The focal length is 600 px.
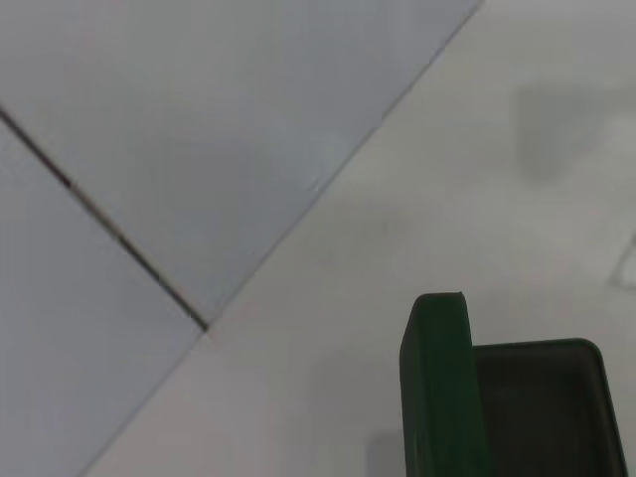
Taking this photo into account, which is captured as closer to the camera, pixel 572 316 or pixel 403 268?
pixel 572 316

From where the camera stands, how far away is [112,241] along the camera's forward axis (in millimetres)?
366

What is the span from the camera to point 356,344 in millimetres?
395

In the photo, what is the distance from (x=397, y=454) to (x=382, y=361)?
0.194 feet

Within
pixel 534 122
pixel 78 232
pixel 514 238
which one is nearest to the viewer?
pixel 78 232

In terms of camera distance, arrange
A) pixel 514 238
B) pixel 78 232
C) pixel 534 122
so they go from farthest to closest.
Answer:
pixel 534 122 > pixel 514 238 > pixel 78 232

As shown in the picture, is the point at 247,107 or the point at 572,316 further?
the point at 247,107

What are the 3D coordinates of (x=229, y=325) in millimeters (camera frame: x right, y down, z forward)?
(-61, 62, 446)

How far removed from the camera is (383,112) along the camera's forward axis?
1.697ft

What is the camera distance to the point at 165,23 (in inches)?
13.35

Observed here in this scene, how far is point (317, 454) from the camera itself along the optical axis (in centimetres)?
35.9

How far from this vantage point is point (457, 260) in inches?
15.94

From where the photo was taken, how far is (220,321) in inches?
17.78

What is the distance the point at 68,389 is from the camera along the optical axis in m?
0.38

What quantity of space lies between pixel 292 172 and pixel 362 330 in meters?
0.14

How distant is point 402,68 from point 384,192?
0.12 metres

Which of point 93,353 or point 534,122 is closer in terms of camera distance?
point 93,353

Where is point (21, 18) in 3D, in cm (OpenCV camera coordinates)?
(-13.6, -10.4, 28.5)

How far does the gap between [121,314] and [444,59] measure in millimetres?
351

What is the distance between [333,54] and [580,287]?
234 mm

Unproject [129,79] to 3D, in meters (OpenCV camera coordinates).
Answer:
(-0.100, -0.090, 0.336)

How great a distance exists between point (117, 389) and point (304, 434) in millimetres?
133

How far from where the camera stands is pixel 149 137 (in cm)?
35.8
